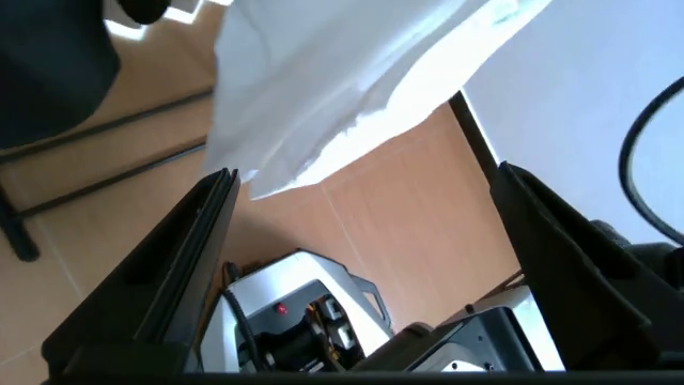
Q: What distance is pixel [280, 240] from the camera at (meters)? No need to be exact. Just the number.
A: 1.28
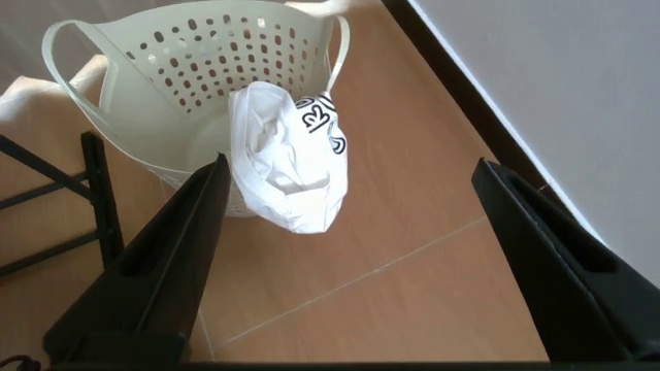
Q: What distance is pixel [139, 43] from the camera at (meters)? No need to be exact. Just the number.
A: 0.64
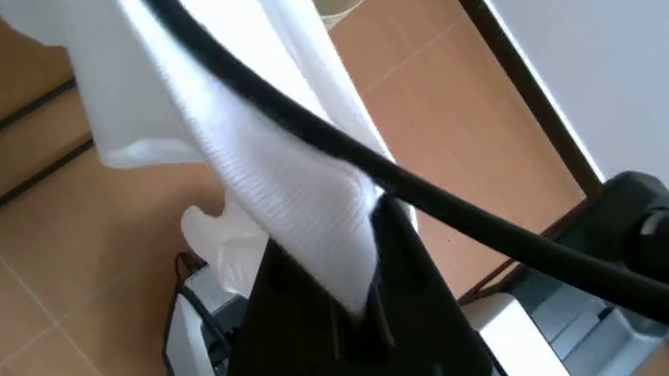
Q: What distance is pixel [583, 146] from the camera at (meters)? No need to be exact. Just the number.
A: 1.56
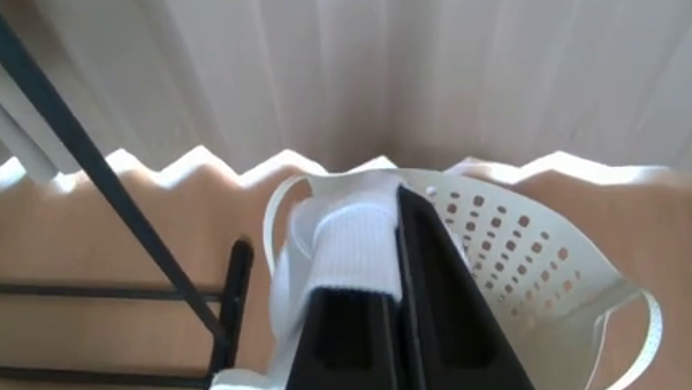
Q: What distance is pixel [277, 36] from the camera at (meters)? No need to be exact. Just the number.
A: 0.93
